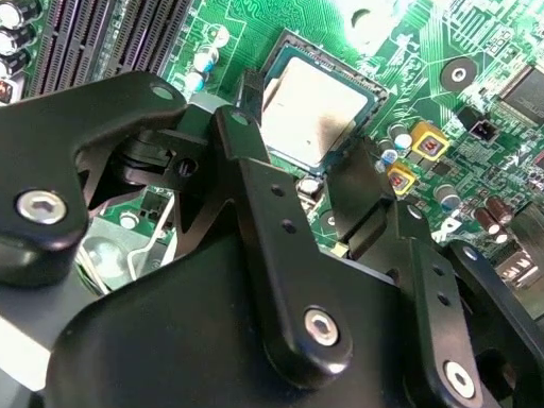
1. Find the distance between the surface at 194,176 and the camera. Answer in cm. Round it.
11cm.
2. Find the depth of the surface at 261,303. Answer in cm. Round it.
I'd say 7cm.
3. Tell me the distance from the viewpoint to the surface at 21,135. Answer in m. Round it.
About 0.07m.
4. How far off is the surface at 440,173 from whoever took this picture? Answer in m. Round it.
That's 0.17m.
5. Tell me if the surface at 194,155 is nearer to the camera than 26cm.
yes
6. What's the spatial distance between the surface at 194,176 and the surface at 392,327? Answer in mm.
Just about 62mm.
